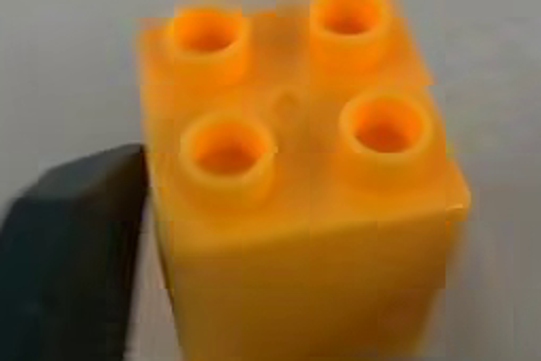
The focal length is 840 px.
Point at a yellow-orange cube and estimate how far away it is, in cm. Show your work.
Location: (298, 183)
Edges: (152, 207), (452, 157)
Span in the image = sqrt((452 - 152)^2 + (207 - 157)^2) = 304 px
True span: about 3.1 cm
Depth = focal length * true span / span in the image = 840 * 3.1 / 304 = 8.6 cm
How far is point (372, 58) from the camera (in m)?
0.10
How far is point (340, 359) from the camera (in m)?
0.10
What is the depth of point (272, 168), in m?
0.08
